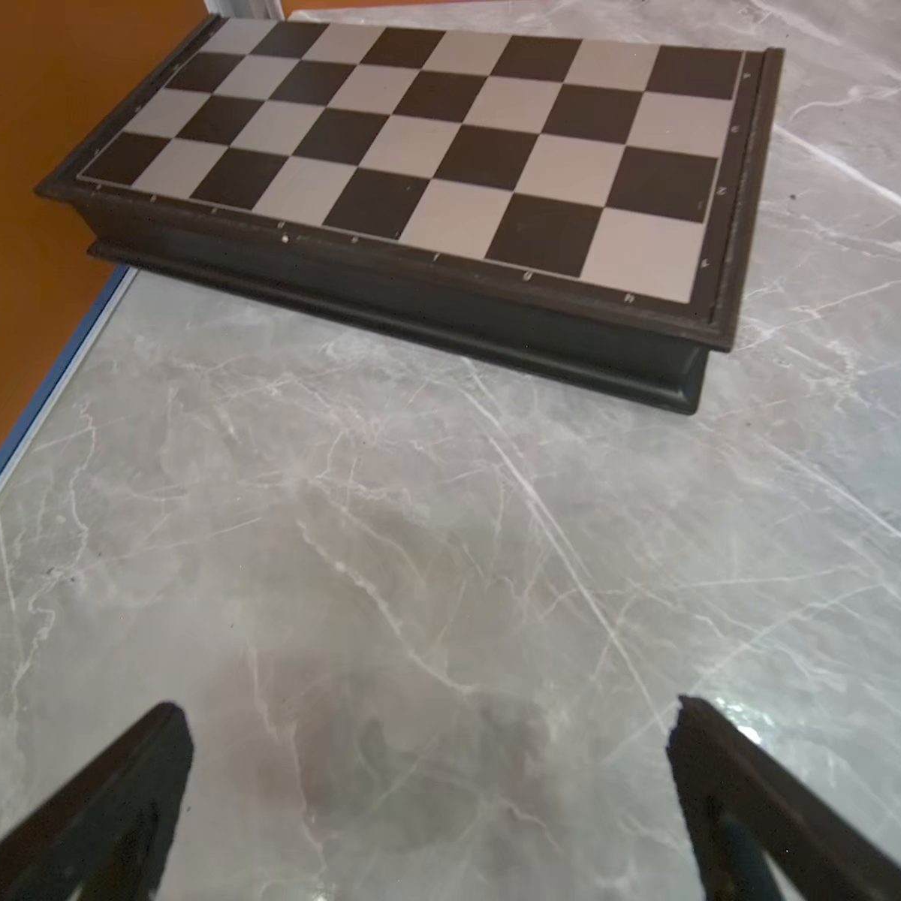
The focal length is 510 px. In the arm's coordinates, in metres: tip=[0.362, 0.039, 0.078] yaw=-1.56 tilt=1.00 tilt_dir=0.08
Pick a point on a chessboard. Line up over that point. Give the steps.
Chessboard: pixel (414, 156)
Where the gripper would land: (457, 740)
Offset right in the picture ≈ -0.011 m
Offset up in the picture ≈ 0.206 m
Picture right, in the arm's axes = (cos(yaw), sin(yaw)) = (cos(-1.56), sin(-1.56)) = (0.011, -1.000)
Picture up, in the arm's axes = (-sin(yaw), cos(yaw)) = (1.000, 0.011)
Move = offset right × picture right + offset up × picture up = -0.011 × (0.011, -1.000) + 0.206 × (1.000, 0.011) = (0.206, 0.013) m
New position = tip + move = (0.362, 0.039) + (0.206, 0.013) = (0.568, 0.052) m
Distance to move = √(0.206² + 0.013²) = 0.206 m
Lined up before the move (within 0.02 m)? 0.206 ≥ 0.02, so no
